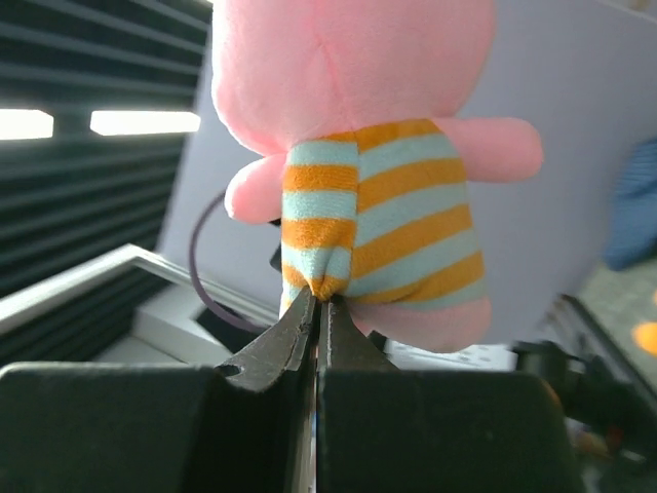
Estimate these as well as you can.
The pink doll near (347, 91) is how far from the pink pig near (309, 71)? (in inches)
0.6 inches.
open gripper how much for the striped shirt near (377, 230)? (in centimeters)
6.3 centimeters.
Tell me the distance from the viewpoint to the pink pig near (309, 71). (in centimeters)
12.9 centimeters.
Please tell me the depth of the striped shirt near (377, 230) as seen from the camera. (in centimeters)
12.6 centimeters.
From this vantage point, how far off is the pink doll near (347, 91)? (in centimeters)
12.8 centimeters.
